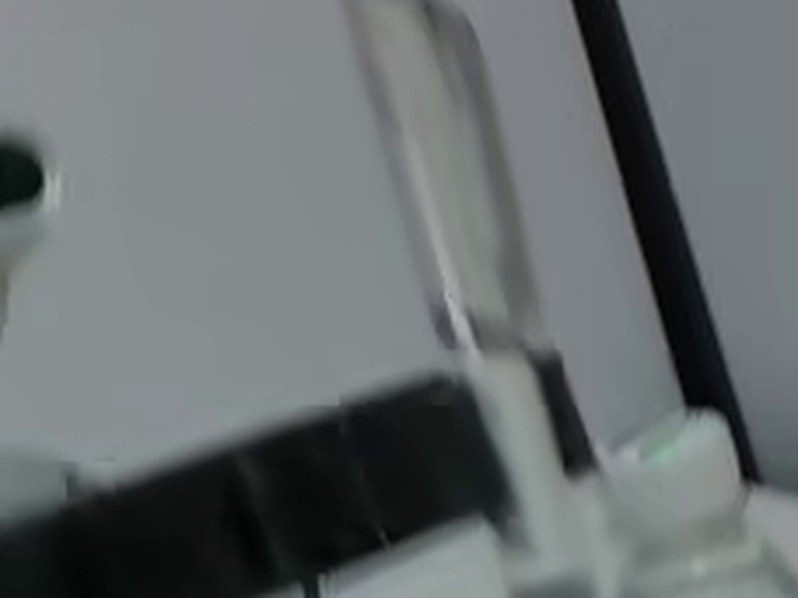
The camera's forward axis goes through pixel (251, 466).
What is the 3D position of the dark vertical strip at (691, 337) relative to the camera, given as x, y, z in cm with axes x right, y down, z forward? (21.3, -6.2, 102.7)
